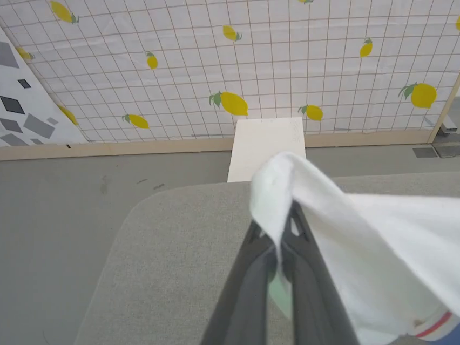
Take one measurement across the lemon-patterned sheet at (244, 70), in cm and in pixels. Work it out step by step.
Actual span ≈ 116.6 cm
Endpoints: (34, 70), (459, 70)
Span in the image = 459 − 34 = 425 px
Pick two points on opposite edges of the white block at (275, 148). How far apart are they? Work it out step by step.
Actual span ≈ 20.3 cm
Endpoints: (232, 151), (304, 147)
Span in the image = √((304 − 232)² + (151 − 147)²) = 72 px
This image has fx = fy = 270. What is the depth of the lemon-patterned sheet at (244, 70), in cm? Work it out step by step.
Distance = focal length × actual span / span in the image = 270 × 116.6 / 425 = 74.1 cm
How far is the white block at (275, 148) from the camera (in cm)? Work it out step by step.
Distance = focal length × actual span / span in the image = 270 × 20.3 / 72 = 76.1 cm
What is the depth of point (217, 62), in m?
0.70
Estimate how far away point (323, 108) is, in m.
0.80
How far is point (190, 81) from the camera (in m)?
0.75
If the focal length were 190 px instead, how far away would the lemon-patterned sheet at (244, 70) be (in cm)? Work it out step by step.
Distance = focal length × actual span / span in the image = 190 × 116.6 / 425 = 52.1 cm
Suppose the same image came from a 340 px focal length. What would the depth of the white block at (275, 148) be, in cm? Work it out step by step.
Distance = focal length × actual span / span in the image = 340 × 20.3 / 72 = 95.9 cm
